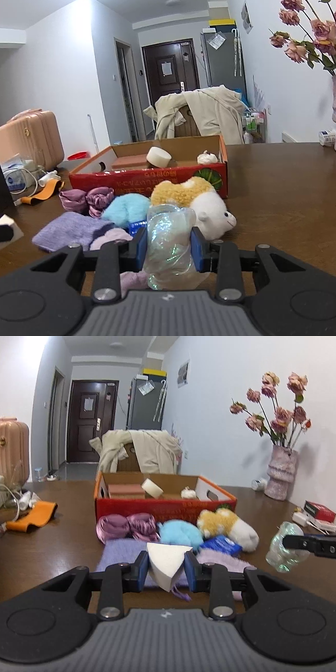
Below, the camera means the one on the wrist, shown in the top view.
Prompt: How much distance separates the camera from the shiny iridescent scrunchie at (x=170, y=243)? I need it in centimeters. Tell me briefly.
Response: Looks like 12 centimeters.

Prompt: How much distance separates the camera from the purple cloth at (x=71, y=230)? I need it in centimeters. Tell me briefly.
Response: Looks like 29 centimeters.

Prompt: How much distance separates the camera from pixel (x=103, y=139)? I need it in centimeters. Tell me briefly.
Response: Looks like 303 centimeters.

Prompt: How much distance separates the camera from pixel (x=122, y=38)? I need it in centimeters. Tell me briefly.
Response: Looks like 352 centimeters.

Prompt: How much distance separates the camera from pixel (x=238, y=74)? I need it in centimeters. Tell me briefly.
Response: Looks like 275 centimeters.

